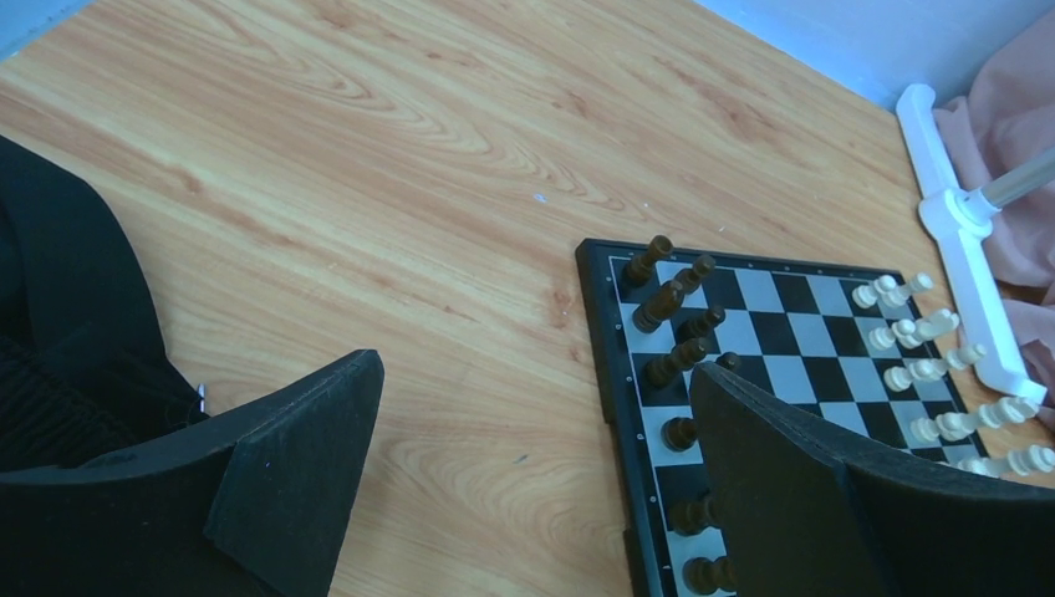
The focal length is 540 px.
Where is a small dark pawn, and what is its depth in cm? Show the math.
Pixel: (638, 270)
Opposite edges: (627, 282), (669, 240)
Size in pixels = √((669 - 627)² + (282 - 240)²) = 59 px
True size ≈ 3.5 cm
Depth = focal length · true size / size in pixels = 540 · 3.5 / 59 = 32.0 cm
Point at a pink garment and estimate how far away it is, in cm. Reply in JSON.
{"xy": [994, 123], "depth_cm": 53.4}
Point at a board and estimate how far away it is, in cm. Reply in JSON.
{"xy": [796, 326], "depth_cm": 35.8}
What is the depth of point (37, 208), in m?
0.21
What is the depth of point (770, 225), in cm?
42.6
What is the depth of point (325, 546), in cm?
11.2
